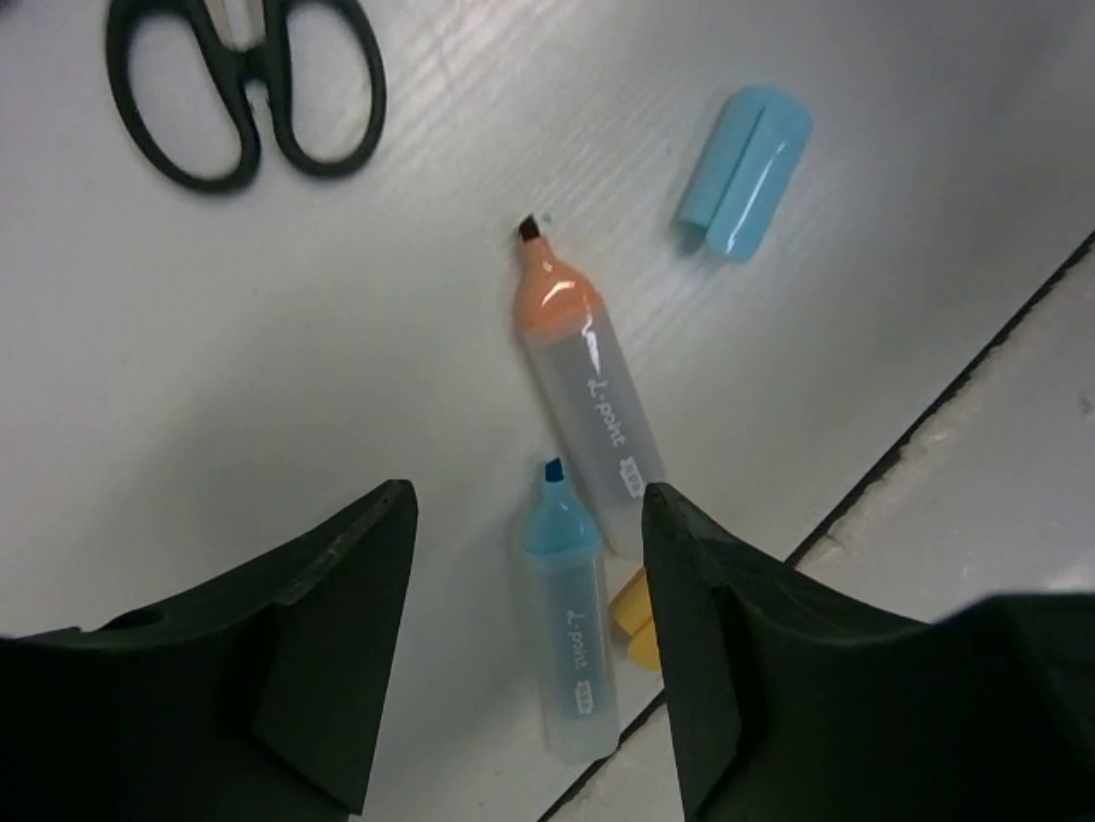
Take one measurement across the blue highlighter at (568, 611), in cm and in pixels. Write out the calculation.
Actual span ≈ 2.3 cm
Opposite edges: (530, 615), (605, 608)
Apparent span = √((605 - 530)² + (615 - 608)²) = 75 px
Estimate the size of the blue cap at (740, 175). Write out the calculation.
Actual span ≈ 4.4 cm
Opposite edges: (707, 246), (780, 91)
Apparent span = √((780 - 707)² + (246 - 91)²) = 171 px
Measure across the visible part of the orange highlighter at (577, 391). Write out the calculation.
Actual span ≈ 2.5 cm
Opposite edges: (546, 403), (629, 372)
Apparent span = √((629 - 546)² + (403 - 372)²) = 89 px
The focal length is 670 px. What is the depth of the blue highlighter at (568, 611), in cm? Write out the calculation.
Depth = focal length × actual span / apparent span = 670 × 2.3 / 75 = 20.5 cm
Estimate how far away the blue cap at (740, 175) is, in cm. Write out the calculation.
Depth = focal length × actual span / apparent span = 670 × 4.4 / 171 = 17.2 cm
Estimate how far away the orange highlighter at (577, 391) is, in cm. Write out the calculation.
Depth = focal length × actual span / apparent span = 670 × 2.5 / 89 = 18.8 cm
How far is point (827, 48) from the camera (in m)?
0.18
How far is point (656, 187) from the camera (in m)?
0.18
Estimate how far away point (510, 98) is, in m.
0.17
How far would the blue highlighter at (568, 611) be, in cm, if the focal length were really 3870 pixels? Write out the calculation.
Depth = focal length × actual span / apparent span = 3870 × 2.3 / 75 = 118.7 cm
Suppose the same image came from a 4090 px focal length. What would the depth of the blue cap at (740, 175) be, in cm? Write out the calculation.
Depth = focal length × actual span / apparent span = 4090 × 4.4 / 171 = 105.2 cm
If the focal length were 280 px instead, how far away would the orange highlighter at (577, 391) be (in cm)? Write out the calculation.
Depth = focal length × actual span / apparent span = 280 × 2.5 / 89 = 7.9 cm
